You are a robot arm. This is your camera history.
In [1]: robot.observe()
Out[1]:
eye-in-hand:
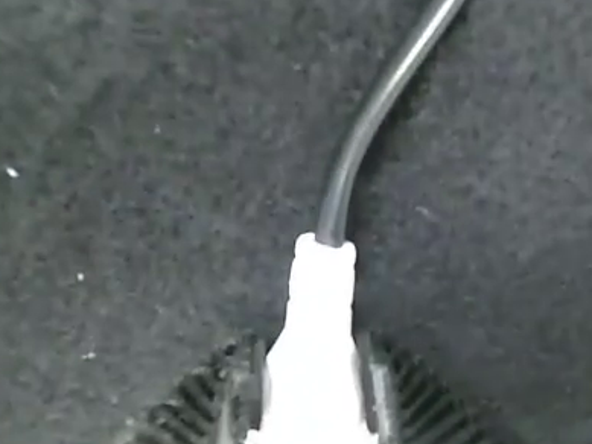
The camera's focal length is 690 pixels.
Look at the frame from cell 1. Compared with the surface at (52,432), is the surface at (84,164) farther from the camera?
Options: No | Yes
No
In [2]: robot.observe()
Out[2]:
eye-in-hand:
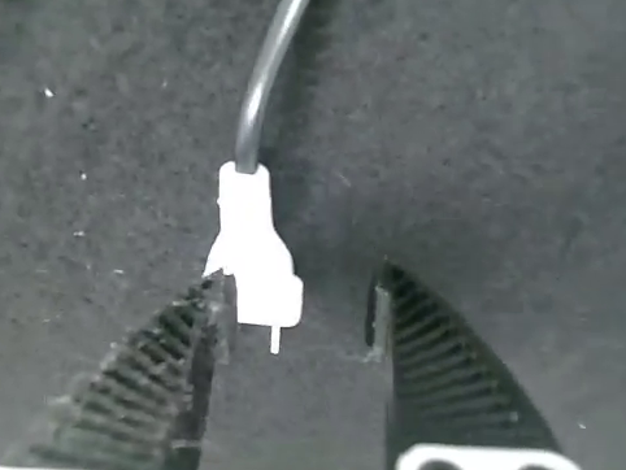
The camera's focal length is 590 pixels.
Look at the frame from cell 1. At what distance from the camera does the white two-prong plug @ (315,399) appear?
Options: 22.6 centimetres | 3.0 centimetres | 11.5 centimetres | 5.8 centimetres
11.5 centimetres
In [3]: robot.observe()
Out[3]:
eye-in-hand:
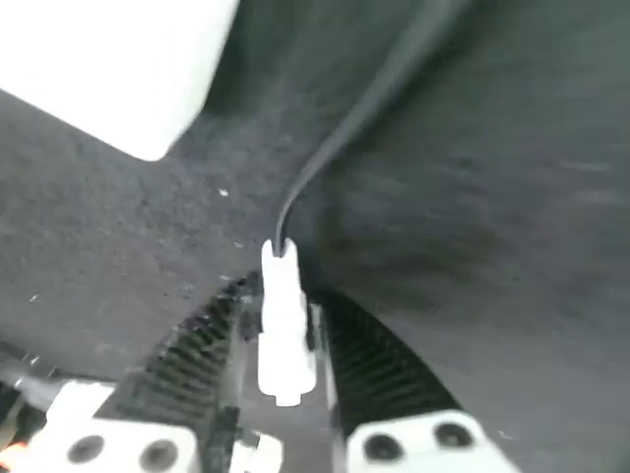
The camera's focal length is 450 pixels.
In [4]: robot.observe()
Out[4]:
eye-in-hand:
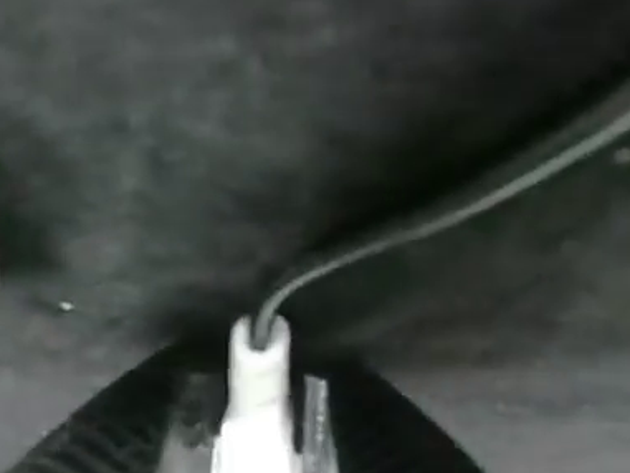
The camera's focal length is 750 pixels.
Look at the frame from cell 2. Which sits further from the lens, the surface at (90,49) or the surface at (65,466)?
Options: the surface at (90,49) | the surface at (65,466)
the surface at (90,49)
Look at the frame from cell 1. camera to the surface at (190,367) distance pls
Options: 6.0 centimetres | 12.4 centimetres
12.4 centimetres
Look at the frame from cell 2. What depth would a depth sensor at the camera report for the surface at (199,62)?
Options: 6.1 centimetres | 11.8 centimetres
11.8 centimetres
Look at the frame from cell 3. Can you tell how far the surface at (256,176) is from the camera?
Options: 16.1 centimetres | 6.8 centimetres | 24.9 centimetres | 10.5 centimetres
10.5 centimetres
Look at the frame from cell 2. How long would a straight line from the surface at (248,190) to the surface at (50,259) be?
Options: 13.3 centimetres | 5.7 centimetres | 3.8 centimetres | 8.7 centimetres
5.7 centimetres
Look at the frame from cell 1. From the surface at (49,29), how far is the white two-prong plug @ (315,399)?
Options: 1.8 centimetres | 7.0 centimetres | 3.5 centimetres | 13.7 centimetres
7.0 centimetres
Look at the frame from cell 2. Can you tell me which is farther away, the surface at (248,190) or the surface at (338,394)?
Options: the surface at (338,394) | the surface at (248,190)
the surface at (338,394)
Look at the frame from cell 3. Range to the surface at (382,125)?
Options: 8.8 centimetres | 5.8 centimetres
8.8 centimetres
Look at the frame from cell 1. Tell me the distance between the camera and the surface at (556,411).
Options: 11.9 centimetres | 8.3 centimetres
11.9 centimetres
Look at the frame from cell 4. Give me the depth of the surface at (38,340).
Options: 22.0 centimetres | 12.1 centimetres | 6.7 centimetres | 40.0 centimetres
12.1 centimetres
